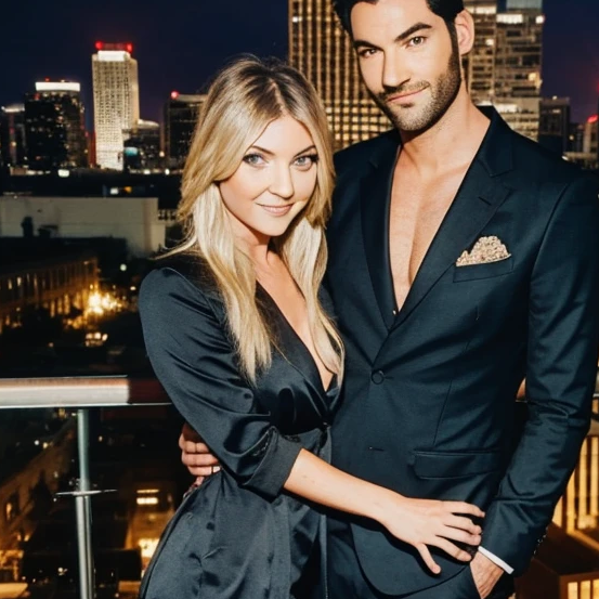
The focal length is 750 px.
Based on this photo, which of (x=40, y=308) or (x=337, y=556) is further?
(x=40, y=308)

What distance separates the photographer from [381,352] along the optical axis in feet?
5.82

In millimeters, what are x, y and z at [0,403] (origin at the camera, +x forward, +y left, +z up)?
(2092, 811, -283)

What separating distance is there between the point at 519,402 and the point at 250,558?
3.08 ft

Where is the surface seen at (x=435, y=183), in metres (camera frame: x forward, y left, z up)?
(1.97, -0.36, 0.31)

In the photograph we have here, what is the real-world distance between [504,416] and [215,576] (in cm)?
77

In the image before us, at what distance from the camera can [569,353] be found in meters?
1.66

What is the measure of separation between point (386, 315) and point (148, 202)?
6771 cm

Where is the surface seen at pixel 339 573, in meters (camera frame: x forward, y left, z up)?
(1.89, -0.10, -0.69)

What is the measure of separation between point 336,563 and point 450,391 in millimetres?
543

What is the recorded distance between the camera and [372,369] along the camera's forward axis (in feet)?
5.91

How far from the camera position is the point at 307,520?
1807 millimetres

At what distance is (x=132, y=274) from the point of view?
193 ft

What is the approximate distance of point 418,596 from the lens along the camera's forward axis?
1.74m

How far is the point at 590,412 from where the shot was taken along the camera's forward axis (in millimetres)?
1784

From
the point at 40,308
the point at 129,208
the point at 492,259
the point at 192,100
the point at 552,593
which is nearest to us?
the point at 492,259

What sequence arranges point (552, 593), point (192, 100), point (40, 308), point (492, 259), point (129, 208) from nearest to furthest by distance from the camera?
1. point (492, 259)
2. point (192, 100)
3. point (552, 593)
4. point (40, 308)
5. point (129, 208)

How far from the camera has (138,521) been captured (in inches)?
186

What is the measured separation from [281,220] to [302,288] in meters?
0.23

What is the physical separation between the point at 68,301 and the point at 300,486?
58.7 m

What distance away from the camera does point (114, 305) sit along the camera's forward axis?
207 ft

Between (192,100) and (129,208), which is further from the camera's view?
(129,208)
